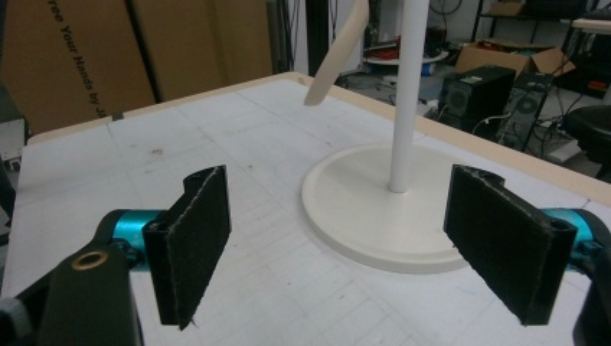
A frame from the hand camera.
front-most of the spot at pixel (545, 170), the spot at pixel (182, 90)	the spot at pixel (545, 170)
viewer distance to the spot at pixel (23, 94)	1.323m
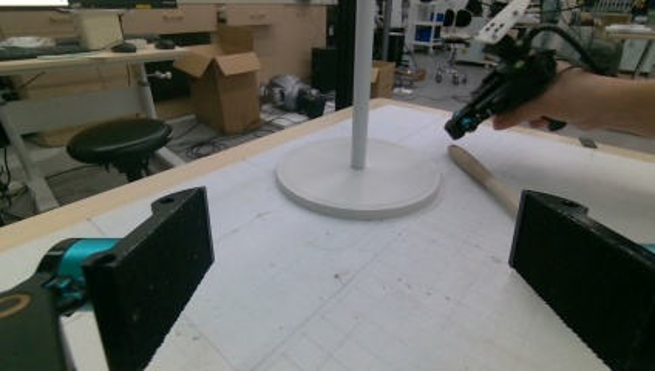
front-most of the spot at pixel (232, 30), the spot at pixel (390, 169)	the spot at pixel (390, 169)
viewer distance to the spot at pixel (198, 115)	2.527m
